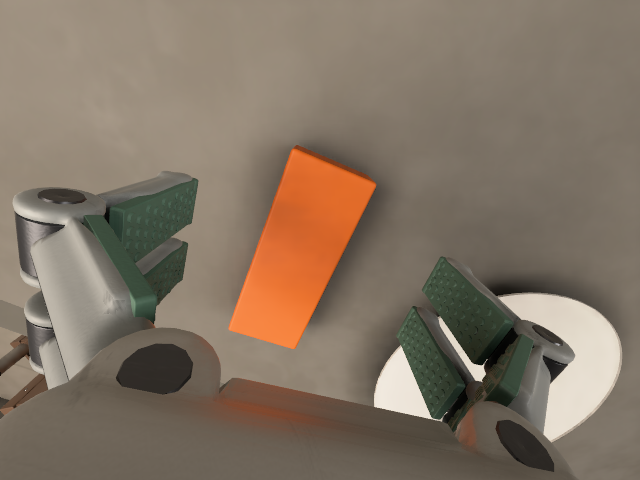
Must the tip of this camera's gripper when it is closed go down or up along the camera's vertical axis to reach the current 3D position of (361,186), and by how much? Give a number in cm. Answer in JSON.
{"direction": "up", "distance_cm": 4.2}

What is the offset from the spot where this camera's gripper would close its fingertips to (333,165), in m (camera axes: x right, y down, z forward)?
(0.012, -0.053, 0.015)

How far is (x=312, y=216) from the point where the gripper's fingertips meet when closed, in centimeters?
3.6

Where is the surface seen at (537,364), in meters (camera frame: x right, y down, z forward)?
(0.055, 0.032, 0.068)

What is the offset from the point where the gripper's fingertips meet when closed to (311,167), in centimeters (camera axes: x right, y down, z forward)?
(0.0, -5.1, 1.4)

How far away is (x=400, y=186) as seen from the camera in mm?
174

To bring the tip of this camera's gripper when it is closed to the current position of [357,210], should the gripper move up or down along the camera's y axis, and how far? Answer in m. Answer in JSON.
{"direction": "up", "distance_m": 0.030}

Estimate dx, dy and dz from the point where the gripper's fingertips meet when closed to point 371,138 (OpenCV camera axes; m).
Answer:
(0.035, -0.074, 0.033)

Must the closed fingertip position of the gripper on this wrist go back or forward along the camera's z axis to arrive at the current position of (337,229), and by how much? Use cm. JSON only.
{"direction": "forward", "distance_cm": 2.9}

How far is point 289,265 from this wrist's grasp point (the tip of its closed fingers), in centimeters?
4.0

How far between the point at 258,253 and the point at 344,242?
5.2cm

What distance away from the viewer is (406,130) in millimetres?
160

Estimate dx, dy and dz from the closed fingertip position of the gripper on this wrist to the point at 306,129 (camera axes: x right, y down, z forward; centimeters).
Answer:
(-0.4, -7.8, 3.1)

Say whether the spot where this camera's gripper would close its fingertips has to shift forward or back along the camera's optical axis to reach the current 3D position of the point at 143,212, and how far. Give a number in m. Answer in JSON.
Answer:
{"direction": "back", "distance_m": 0.050}

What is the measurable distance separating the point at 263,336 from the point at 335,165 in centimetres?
12.5

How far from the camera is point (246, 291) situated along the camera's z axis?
0.567 feet

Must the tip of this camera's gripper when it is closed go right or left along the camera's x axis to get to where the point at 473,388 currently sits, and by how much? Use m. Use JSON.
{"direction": "right", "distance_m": 0.059}

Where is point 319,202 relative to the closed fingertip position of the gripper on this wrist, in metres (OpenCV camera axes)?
(0.004, -0.034, 0.022)

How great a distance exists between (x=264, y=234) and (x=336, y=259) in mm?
46

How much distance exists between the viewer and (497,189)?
176mm
